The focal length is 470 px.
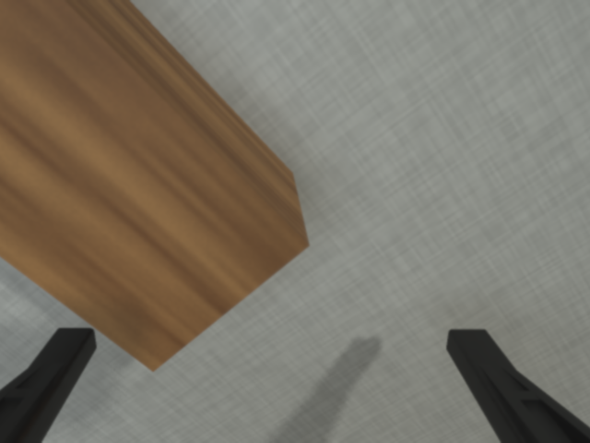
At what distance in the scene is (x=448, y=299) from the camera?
0.178 meters

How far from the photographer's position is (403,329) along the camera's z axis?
0.597 ft

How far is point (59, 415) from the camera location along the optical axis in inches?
7.39

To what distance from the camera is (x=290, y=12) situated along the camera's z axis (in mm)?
134

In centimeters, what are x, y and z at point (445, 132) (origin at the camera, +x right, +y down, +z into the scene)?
(4.7, -2.8, 15.2)

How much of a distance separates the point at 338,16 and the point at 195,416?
0.521 ft

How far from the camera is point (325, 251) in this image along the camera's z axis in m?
0.166

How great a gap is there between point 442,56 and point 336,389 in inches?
5.06

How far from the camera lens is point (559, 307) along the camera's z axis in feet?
0.600

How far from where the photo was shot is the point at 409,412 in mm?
200

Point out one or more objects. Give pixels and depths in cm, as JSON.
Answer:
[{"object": "block", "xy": [84, 160], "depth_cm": 9.4}]

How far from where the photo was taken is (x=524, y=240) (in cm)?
17.0

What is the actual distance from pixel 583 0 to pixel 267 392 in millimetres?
168

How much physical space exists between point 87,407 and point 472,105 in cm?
18.1

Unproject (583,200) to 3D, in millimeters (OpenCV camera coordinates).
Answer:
(96, -7, 165)
